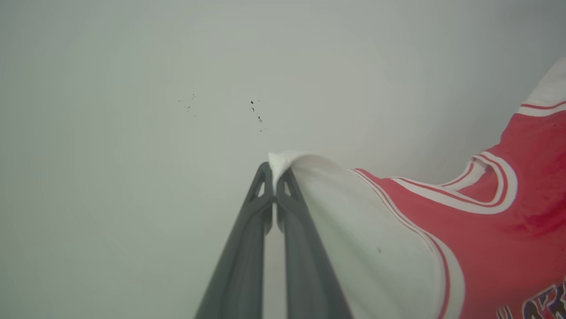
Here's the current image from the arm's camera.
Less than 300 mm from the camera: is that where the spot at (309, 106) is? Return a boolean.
False
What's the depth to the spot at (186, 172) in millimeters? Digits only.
450
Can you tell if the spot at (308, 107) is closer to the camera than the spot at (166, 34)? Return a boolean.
False
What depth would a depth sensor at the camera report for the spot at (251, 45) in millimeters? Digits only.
447
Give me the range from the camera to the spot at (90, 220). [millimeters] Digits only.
409
